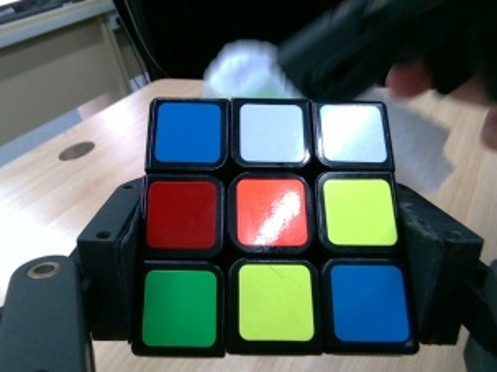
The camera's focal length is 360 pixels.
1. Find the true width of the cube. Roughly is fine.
about 0.06 meters
